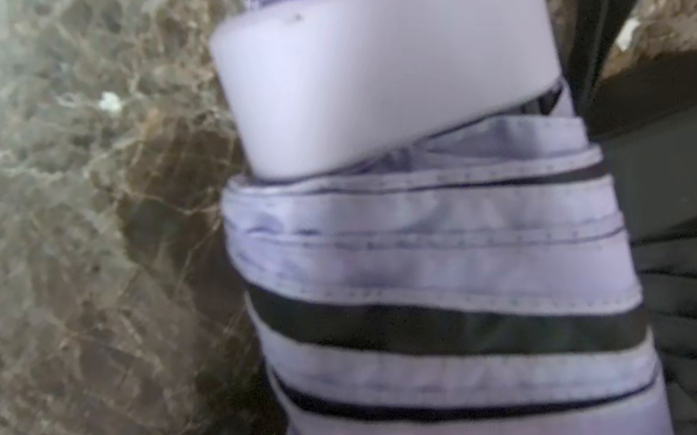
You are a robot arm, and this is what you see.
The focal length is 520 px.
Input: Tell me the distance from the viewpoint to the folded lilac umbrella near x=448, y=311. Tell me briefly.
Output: The camera sees the folded lilac umbrella near x=448, y=311 at a depth of 0.079m.
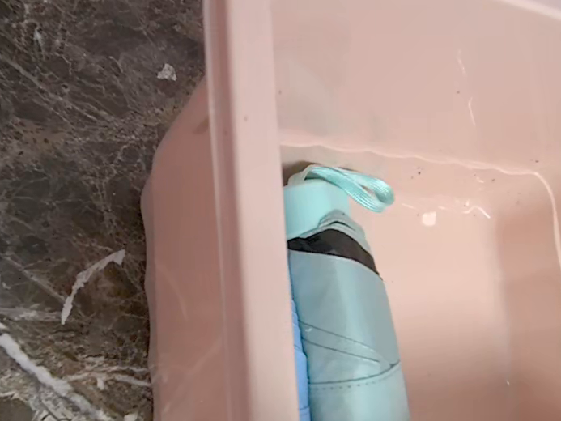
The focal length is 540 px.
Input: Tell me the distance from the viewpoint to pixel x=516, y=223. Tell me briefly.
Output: The camera sees pixel x=516, y=223 at a depth of 0.364m.
